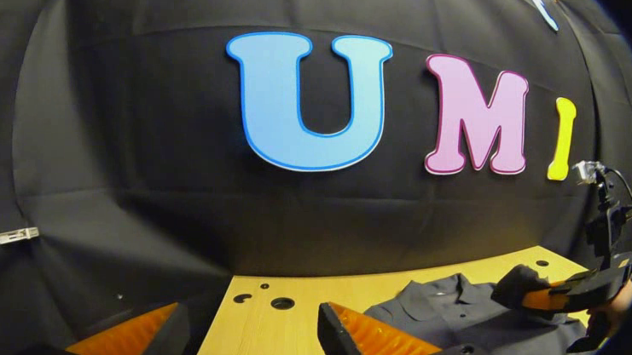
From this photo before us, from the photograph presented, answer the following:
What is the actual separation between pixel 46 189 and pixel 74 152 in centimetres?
11.9

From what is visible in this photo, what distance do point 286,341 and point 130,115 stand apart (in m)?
0.614

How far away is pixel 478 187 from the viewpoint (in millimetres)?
626

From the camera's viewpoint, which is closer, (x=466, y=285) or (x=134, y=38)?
(x=134, y=38)

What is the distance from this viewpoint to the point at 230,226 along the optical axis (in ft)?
1.924

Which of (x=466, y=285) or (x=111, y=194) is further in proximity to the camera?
(x=466, y=285)

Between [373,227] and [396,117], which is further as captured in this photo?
[373,227]

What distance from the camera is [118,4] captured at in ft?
1.281

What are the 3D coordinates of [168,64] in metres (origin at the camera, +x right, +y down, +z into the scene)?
(-0.290, -0.274, 0.458)

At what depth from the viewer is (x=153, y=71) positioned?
0.457 meters

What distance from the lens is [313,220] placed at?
608mm

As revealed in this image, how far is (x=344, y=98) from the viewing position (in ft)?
1.744

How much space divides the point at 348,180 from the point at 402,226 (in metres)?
0.205

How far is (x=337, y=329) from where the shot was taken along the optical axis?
0.113 meters

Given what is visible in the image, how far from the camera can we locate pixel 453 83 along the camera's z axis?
545 mm

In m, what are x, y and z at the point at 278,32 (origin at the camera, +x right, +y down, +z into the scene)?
(-0.059, -0.331, 0.475)

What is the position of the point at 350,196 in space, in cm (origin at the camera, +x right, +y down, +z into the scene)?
(7.6, 4.6, 59.4)

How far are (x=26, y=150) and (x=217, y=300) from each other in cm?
65.7

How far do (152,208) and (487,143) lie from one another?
2.734 feet

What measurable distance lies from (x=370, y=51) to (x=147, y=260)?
0.745 meters

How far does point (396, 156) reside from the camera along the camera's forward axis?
0.577m
